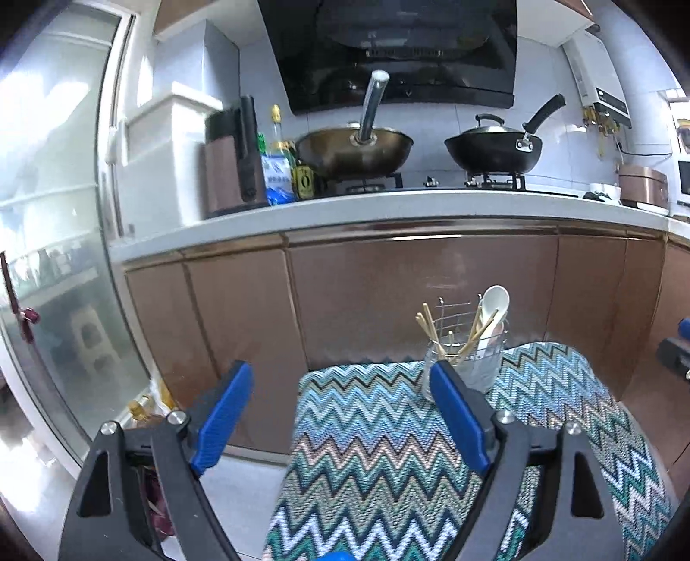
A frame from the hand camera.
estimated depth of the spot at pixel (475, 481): 24.6 cm
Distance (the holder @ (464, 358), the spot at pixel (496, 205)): 27.5 cm
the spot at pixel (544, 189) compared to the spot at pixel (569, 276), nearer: the spot at pixel (569, 276)
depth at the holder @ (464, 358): 36.3 cm
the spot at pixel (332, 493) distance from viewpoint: 27.1 cm
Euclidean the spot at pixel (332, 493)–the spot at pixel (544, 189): 127.5 cm
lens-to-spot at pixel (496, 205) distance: 40.1 cm
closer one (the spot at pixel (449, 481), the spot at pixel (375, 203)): the spot at pixel (449, 481)
